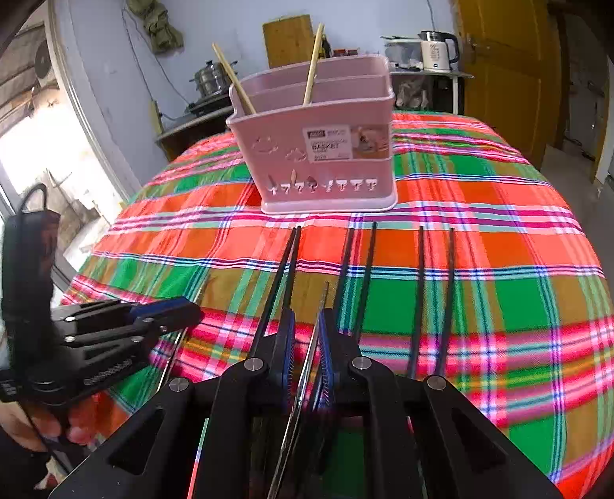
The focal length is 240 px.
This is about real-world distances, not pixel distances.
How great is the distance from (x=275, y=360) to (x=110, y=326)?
0.536ft

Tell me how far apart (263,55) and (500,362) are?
179.2 cm

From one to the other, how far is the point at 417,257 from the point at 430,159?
16.0 centimetres

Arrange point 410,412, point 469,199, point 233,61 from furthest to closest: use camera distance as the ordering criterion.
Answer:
point 233,61, point 469,199, point 410,412

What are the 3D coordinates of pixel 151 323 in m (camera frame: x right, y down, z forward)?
(-0.104, 0.049, 0.133)

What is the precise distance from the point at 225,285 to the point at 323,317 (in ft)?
0.388

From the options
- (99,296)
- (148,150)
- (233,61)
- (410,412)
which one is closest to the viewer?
(410,412)

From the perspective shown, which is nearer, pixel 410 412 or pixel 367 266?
pixel 410 412

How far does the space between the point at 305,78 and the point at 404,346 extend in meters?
0.267

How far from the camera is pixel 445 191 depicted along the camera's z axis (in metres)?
0.219

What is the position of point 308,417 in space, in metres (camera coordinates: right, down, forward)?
(0.001, 0.096, 0.116)

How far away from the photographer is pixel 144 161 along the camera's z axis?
111.7 centimetres

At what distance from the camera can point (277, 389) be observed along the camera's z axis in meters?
0.067

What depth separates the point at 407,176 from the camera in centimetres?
25.1

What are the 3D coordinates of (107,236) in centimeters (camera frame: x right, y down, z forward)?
(-36.9, -2.7, 33.9)

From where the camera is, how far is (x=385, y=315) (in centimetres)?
15.1

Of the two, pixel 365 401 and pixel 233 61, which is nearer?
pixel 365 401

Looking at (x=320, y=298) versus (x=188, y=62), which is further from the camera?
(x=188, y=62)

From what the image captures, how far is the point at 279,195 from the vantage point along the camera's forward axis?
24.3cm

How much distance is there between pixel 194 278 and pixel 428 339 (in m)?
0.203

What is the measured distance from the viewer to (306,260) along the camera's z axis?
19.9 centimetres

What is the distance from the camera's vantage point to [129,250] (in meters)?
0.280

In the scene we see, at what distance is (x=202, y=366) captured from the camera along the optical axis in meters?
0.151
